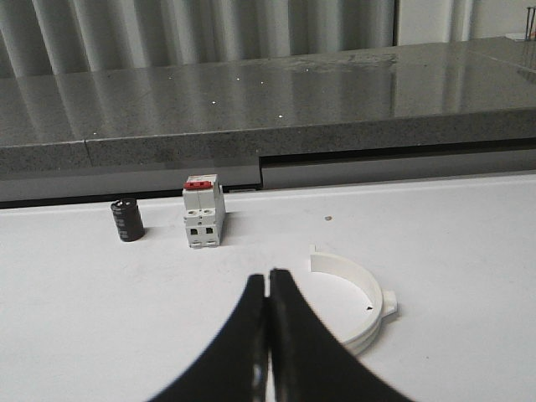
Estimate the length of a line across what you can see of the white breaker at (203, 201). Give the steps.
Physical span ≈ 8.3 cm
Opposite edges: (202, 175), (206, 246)
Span in pixels = √((206 − 202)² + (246 − 175)²) = 71 px
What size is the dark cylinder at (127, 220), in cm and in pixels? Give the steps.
Physical span ≈ 5.3 cm
Opposite edges: (122, 198), (133, 240)
Span in pixels = √((133 − 122)² + (240 − 198)²) = 43 px
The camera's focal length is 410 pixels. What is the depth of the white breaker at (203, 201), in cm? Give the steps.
Depth = focal length × physical span ÷ span in pixels = 410 × 8.3 ÷ 71 = 47.9 cm
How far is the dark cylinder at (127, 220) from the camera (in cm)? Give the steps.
Depth = focal length × physical span ÷ span in pixels = 410 × 5.3 ÷ 43 = 50.5 cm
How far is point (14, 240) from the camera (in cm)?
52.7
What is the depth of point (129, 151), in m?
0.555
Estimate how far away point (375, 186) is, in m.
0.578
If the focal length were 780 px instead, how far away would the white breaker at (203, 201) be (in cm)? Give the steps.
Depth = focal length × physical span ÷ span in pixels = 780 × 8.3 ÷ 71 = 91.2 cm
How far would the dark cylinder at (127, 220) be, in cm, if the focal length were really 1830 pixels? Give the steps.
Depth = focal length × physical span ÷ span in pixels = 1830 × 5.3 ÷ 43 = 225.6 cm
